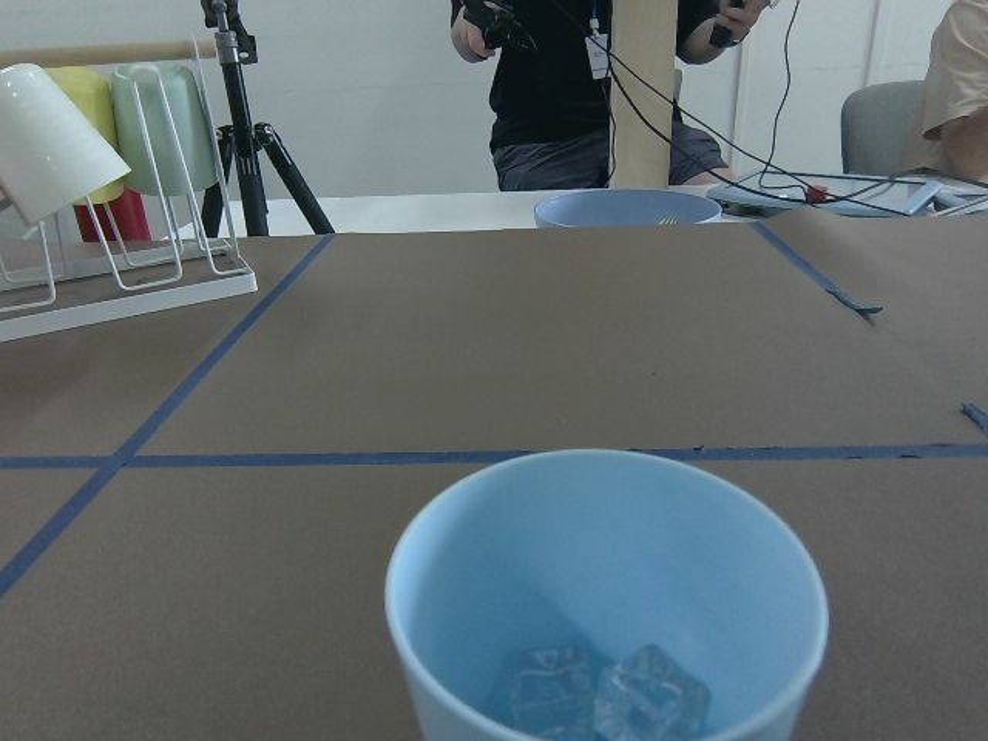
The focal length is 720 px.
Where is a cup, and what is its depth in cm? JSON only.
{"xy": [619, 551], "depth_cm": 16.4}
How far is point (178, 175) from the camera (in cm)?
53.3
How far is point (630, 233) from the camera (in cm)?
65.2
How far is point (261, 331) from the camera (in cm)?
47.4
